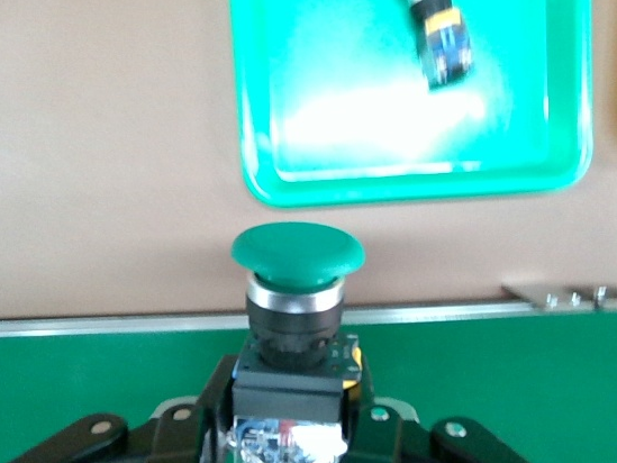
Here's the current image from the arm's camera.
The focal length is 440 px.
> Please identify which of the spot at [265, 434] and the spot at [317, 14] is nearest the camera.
spot at [265, 434]
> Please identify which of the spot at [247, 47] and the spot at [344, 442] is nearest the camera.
spot at [344, 442]
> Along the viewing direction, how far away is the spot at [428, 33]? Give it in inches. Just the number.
11.4
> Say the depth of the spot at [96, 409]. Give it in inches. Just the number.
12.0
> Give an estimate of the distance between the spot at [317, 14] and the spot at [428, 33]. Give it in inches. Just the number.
3.5
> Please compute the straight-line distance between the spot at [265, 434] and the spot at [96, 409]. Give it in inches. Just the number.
9.1
